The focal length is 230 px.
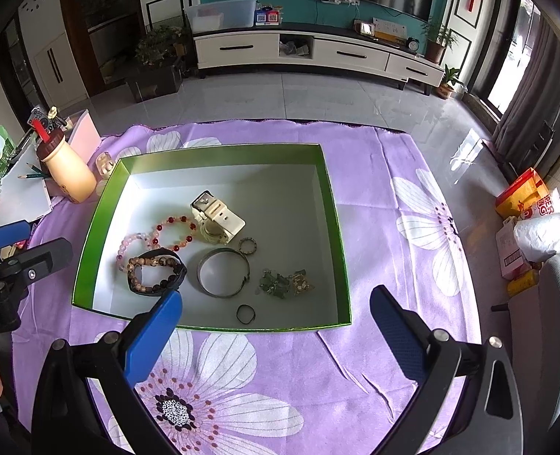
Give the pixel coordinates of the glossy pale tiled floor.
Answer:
(468, 154)

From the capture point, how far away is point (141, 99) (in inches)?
48.92

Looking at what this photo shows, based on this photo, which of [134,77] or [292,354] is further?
[134,77]

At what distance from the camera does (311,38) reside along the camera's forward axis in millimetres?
1172

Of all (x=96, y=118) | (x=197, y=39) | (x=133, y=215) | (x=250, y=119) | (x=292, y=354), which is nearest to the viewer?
(x=292, y=354)

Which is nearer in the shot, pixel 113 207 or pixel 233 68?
pixel 113 207

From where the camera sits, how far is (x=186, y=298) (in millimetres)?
233

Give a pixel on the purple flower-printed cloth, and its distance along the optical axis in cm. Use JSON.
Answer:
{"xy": [373, 371], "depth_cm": 19.8}

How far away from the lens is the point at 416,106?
1362mm

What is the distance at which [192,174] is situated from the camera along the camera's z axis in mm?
289

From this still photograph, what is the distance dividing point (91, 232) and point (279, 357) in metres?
0.253

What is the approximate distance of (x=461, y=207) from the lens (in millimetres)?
877

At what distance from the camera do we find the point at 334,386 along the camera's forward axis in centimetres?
19.2

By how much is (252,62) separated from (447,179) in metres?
1.497

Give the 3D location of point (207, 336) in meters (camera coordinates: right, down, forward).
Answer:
(-0.078, 0.118, 0.215)

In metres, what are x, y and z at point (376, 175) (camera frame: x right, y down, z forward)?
(0.156, -0.084, 0.337)

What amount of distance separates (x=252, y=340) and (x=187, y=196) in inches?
8.24

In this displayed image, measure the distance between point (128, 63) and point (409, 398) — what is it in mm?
3495

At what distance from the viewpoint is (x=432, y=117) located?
1.306m
